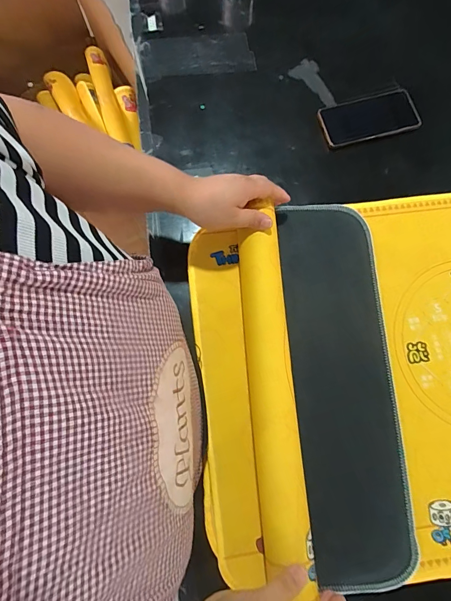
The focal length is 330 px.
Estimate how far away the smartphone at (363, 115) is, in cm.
57.8
